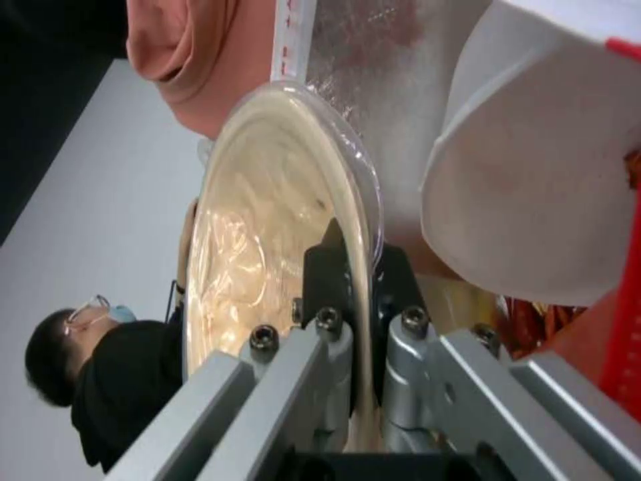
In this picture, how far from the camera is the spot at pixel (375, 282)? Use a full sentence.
From the lens, the spot at pixel (375, 282) is about 0.113 meters away.
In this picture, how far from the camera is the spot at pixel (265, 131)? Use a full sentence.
From the lens, the spot at pixel (265, 131) is about 0.160 meters away.
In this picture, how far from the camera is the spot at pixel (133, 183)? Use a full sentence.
From the lens, the spot at pixel (133, 183) is about 3.357 meters away.
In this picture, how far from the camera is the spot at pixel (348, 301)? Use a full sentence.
From the lens, the spot at pixel (348, 301) is about 0.108 meters away.
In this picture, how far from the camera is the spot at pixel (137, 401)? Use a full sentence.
From the lens, the spot at pixel (137, 401) is about 0.710 meters away.
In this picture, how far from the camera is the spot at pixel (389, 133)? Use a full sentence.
From the lens, the spot at pixel (389, 133) is about 0.329 meters away.
